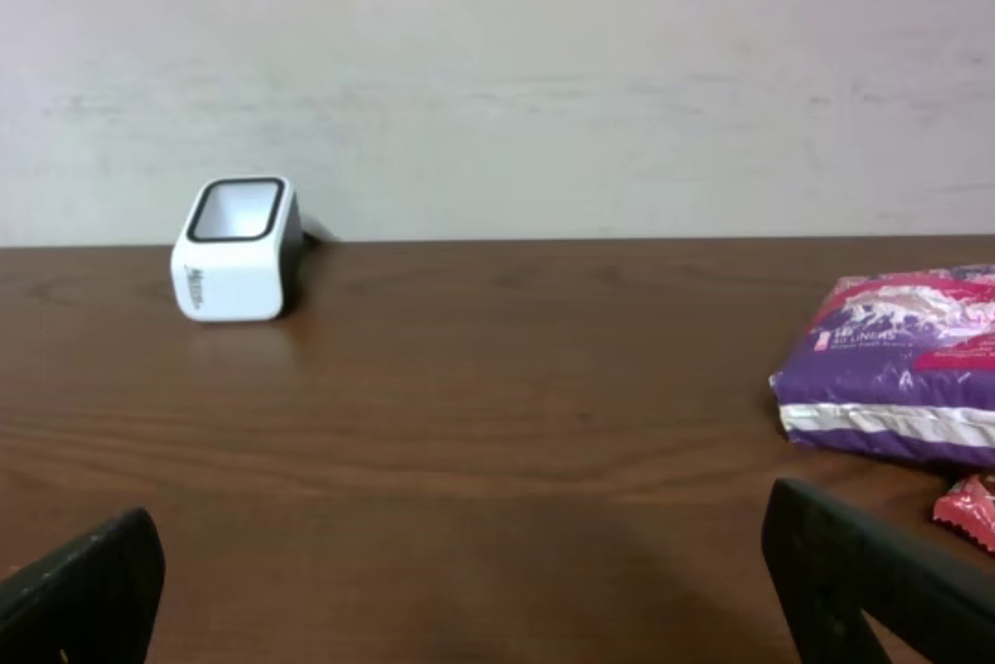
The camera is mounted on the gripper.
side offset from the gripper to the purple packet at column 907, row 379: right 8.7 inches
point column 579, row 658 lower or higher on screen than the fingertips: lower
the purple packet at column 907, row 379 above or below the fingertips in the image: above
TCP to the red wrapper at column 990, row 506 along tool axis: 5.8 inches
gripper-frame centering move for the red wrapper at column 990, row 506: right 10.0 inches / down 4.7 inches
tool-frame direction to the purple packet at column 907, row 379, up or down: down
